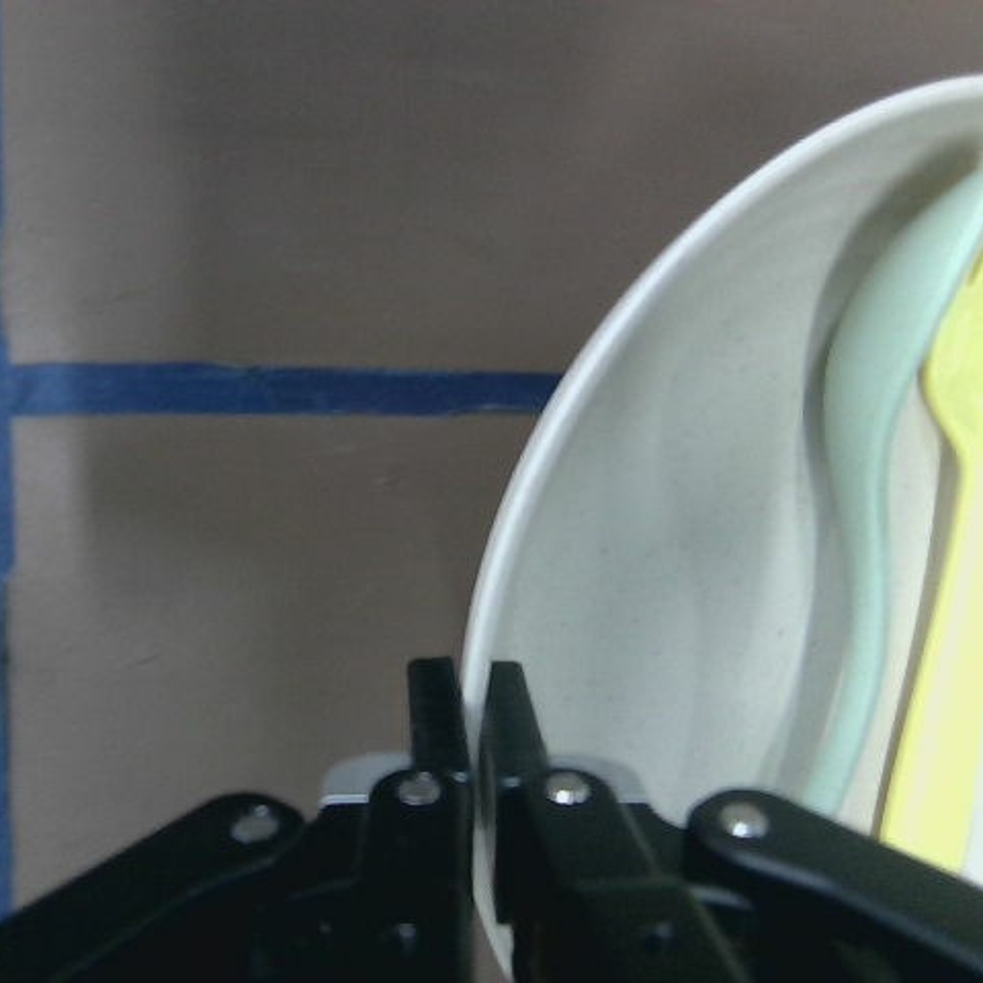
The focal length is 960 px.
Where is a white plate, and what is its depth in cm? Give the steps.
Position in the image: (662, 574)
Endpoints: (611, 756), (845, 118)
Apparent span = sqrt((845 - 611)^2 + (756 - 118)^2) = 680 px
Real span: about 11.9 cm
Distance from the camera = focal length * real span / apparent span = 960 * 11.9 / 680 = 16.8 cm
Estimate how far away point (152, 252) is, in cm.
18.4
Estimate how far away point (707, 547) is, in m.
0.18
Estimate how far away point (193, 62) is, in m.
0.18
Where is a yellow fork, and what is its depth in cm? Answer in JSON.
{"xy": [977, 377], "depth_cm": 19.4}
